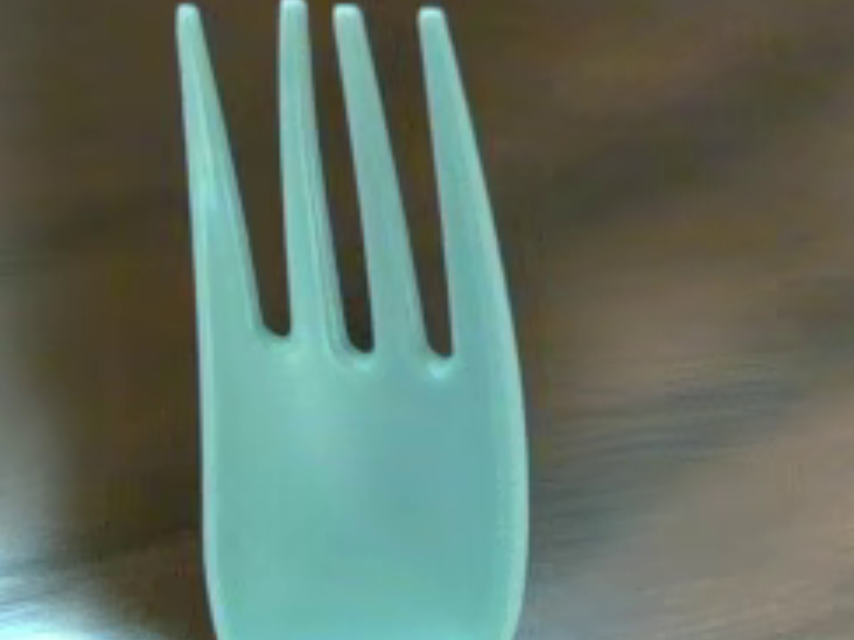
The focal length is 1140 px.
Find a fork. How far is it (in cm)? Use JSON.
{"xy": [365, 438], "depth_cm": 8.6}
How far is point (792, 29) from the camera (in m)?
0.087
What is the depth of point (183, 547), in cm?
10.1
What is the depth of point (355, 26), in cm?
8.6
